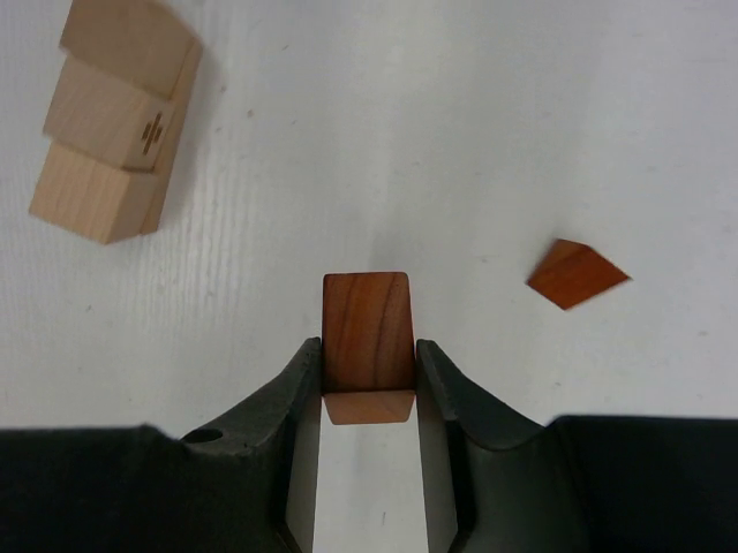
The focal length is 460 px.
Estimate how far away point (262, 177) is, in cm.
21.1
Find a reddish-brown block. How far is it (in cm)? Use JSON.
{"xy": [366, 304], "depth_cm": 15.5}
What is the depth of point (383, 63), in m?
0.205
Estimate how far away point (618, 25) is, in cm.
21.6
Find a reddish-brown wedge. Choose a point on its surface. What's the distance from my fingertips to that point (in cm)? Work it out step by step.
Where the fingertips would meet: at (374, 338), depth ~ 14.9 cm
Reddish-brown wedge: at (575, 273), depth ~ 22.5 cm
Forward = object depth - fingertip depth = 22.5 - 14.9 = 7.6 cm
Right of the fingertips ~ 10.0 cm
Down from the fingertips ~ -2.3 cm
Straight-line distance = sqrt(forward**2 + right**2 + down**2) = sqrt(7.6**2 + 10.0**2 + (-2.3)**2) = 12.8 cm
